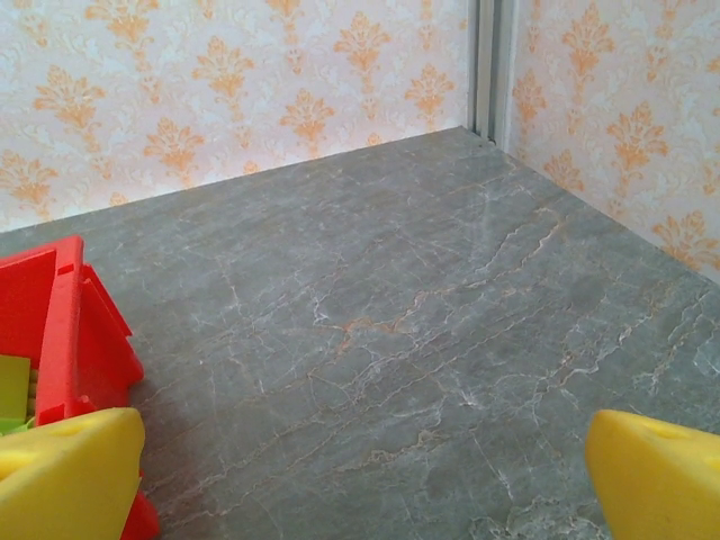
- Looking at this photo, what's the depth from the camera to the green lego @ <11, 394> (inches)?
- Roughly 7.9 in
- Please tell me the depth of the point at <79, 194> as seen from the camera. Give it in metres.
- Roughly 0.443 m
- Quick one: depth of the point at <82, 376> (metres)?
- Roughly 0.182 m
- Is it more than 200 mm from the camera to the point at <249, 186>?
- Yes
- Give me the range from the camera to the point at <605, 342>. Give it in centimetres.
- Roughly 22.8 cm
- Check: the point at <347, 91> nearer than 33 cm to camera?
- No
